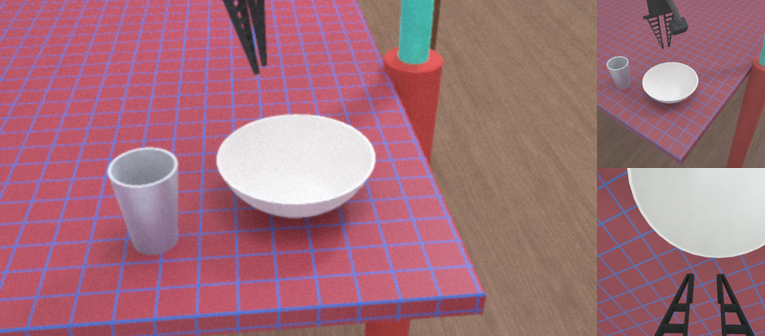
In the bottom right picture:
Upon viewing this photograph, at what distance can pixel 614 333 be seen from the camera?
1.348 feet

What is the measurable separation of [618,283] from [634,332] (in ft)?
0.41

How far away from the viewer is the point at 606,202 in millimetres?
270

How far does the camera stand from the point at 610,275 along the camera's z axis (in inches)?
13.16

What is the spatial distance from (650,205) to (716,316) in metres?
0.24

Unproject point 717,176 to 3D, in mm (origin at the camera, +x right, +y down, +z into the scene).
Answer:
(43, -90, 231)

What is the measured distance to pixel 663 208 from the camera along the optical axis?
0.23 m

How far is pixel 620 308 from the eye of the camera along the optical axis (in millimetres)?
372

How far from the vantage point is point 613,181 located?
25.5 cm

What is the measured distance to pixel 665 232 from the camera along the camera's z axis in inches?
8.96

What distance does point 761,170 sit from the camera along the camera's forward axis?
21.8 centimetres

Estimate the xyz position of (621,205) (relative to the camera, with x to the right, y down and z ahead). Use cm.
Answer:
(-7.7, -6.0, 27.0)

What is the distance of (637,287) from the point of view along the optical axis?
1.122 feet

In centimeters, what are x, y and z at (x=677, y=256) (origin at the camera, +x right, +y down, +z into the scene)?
(-0.5, 0.6, 30.0)
